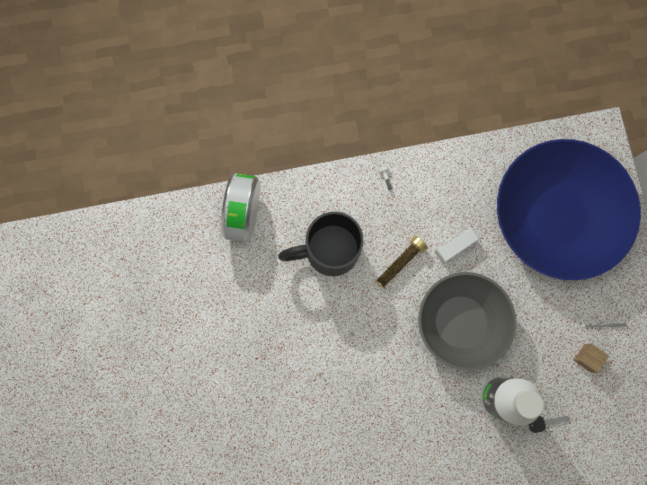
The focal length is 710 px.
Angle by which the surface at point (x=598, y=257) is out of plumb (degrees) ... 40
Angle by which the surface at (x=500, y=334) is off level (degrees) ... 55
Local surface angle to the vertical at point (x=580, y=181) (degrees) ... 56
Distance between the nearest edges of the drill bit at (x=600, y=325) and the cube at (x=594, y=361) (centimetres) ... 2.1
